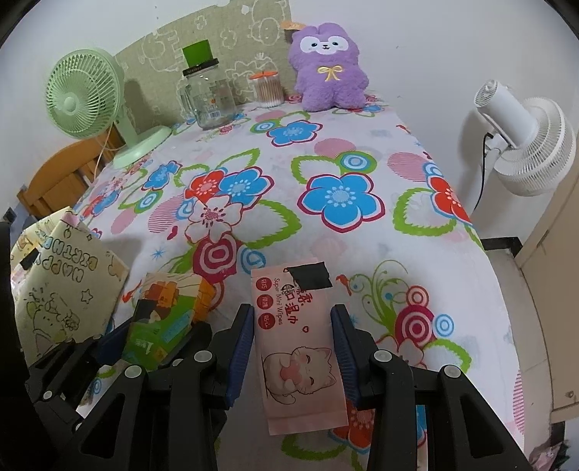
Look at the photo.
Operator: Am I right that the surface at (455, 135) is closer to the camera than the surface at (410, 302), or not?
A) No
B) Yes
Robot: A
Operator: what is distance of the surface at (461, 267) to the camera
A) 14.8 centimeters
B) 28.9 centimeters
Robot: A
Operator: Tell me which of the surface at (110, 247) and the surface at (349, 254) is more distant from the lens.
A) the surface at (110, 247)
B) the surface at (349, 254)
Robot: A
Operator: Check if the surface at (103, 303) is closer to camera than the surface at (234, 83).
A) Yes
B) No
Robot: A
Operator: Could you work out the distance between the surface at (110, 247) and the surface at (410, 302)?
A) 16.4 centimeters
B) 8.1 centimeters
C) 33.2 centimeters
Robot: C
